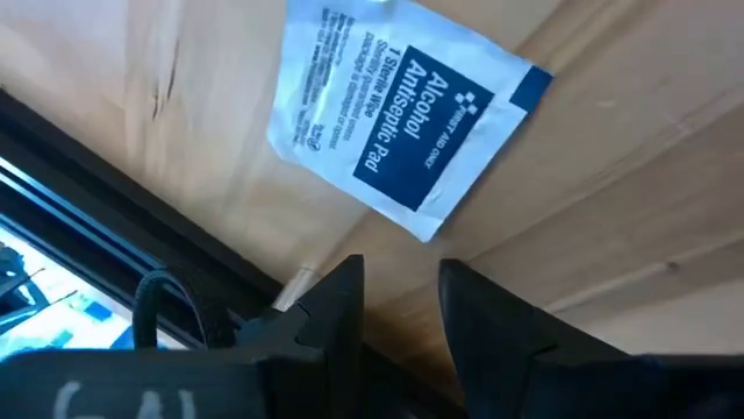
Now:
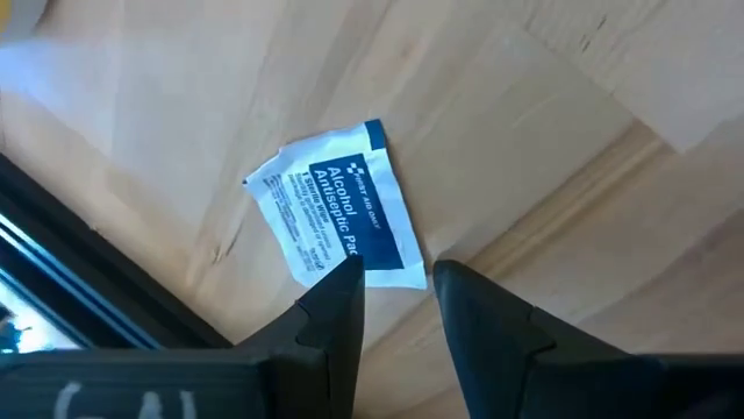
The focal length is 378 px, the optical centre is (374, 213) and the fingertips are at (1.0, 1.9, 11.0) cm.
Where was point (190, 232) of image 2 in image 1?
[114, 67]
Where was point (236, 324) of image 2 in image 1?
[197, 200]
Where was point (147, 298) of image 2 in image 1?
[85, 176]
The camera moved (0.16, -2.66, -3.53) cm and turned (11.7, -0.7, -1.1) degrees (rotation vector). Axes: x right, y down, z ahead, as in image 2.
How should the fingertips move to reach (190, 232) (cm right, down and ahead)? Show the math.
Match in image 1: (114, 67)
Lens distortion: small
Without the rotation = (114, 67) rotated by (-11.7, 0.7, 1.1) degrees = (137, 147)
Parallax in y = 147 − 232 = -85 px
Pixels from centre = 147 − 213 = -66 px
Depth = (focal length × move down − pixels from centre × move ahead) / parallax = (378 × (-2.66) − (-66) × (-3.53)) / (-85) = (-1005.48 − 232.98) / (-85) = -1238.46 / (-85) = 14.6 cm
Right of the camera = (x − centre x) × depth / focal length = (190 − 374) × 14.6 / 378 = -7.1 cm
Down from the camera = (y − centre y) × depth / focal length = (232 − 213) × 14.6 / 378 = 0.7 cm
Offset = (right, down, depth) − fingertips = (-7.1, 0.7, 14.6) − (1.0, 1.9, 11.0) = (-8.1, -1.2, 3.6) cm
Would closing now pinch that exact spot? no
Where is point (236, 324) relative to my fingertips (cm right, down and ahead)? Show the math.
Match in image 1: (197, 200)
Lens distortion: small
Without the rotation = (197, 200) rotated by (-11.7, 0.7, 1.1) degrees = (200, 274)
Parallax in y = 274 − 324 = -50 px
Pixels from centre = 274 − 213 = 61 px
Depth = (focal length × move down − pixels from centre × move ahead) / parallax = (378 × (-2.66) − 61 × (-3.53)) / (-50) = (-1005.48 − (-215.33)) / (-50) = -790.15 / (-50) = 15.8 cm
Right of the camera = (x − centre x) × depth / focal length = (236 − 374) × 15.8 / 378 = -5.8 cm
Down from the camera = (y − centre y) × depth / focal length = (324 − 213) × 15.8 / 378 = 4.6 cm
Offset = (right, down, depth) − fingertips = (-5.8, 4.6, 15.8) − (1.0, 1.9, 11.0) = (-6.8, 2.7, 4.8) cm
Would closing now pinch that exact spot? no
